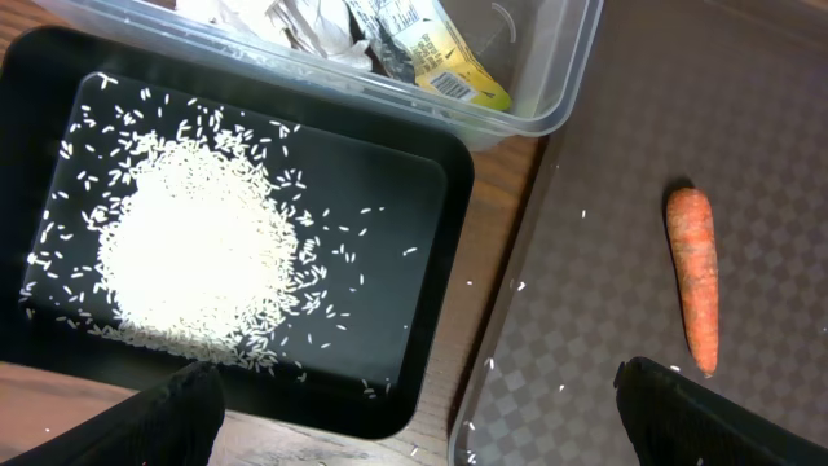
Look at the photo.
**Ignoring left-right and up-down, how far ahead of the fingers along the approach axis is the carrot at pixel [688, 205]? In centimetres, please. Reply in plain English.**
Around 19.0 cm forward.

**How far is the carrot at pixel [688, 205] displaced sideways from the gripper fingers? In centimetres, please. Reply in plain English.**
It's 18.3 cm right.

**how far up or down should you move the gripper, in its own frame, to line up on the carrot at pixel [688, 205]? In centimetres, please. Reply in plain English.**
Go 3.4 cm down.

